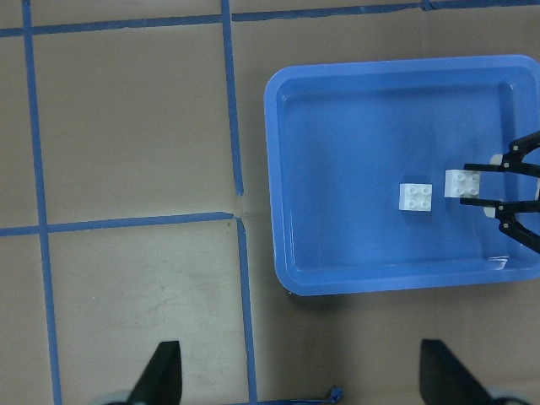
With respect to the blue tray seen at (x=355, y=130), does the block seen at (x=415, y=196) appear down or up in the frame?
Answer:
down
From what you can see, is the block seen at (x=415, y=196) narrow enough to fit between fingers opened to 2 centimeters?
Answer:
no
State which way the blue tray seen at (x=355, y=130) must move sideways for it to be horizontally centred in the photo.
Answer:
left
